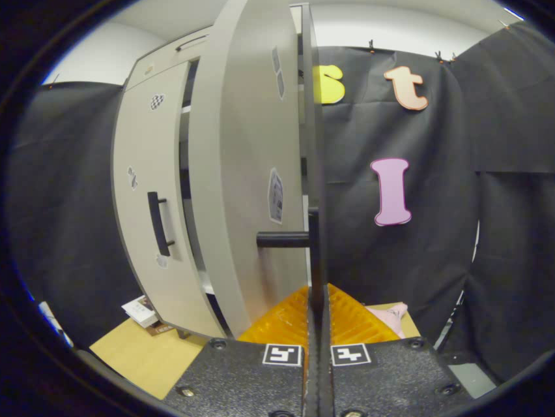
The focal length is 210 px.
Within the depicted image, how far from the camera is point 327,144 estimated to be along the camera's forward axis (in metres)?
0.854

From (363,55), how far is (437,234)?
1.108 m

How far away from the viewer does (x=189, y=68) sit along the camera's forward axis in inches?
15.03

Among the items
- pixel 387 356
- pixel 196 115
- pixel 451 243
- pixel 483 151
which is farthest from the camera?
pixel 451 243

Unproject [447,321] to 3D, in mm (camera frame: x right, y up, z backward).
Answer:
(1005, -823, -785)

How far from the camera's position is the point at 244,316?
9.5 centimetres

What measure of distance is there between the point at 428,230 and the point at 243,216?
0.986 meters

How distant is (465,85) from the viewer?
1.778ft

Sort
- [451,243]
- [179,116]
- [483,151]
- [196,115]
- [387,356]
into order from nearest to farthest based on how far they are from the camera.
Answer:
[387,356] < [196,115] < [179,116] < [483,151] < [451,243]

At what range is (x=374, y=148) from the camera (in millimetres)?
801

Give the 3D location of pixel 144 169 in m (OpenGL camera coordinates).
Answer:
(-0.307, 0.095, -0.400)

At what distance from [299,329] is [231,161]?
0.095 metres

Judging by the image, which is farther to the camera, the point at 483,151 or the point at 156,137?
the point at 483,151

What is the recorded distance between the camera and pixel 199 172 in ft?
0.274

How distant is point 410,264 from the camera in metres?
0.827

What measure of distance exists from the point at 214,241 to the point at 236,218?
1.6cm

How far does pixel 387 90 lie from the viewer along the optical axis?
29.01 inches

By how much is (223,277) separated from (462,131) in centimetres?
116.1

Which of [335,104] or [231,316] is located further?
[335,104]

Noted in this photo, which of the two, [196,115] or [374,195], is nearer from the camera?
[196,115]

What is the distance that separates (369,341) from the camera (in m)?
0.066

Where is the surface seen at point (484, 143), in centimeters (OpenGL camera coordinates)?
(91.1, 34.5, -54.5)

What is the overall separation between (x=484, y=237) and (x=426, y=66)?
1.065 meters
